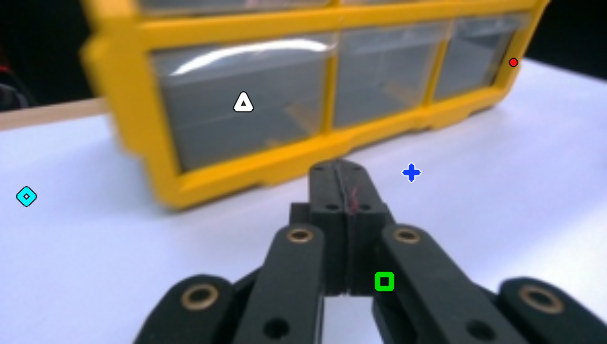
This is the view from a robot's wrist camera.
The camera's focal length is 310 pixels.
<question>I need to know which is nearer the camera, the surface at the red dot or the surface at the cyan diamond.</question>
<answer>The surface at the cyan diamond.</answer>
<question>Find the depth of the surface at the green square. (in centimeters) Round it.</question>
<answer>Roughly 7 cm.</answer>
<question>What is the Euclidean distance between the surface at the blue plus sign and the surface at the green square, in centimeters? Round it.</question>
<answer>Roughly 20 cm.</answer>
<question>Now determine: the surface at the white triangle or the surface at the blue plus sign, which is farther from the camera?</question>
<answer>The surface at the blue plus sign.</answer>
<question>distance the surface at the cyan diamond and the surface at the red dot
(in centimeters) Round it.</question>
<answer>Roughly 47 cm.</answer>
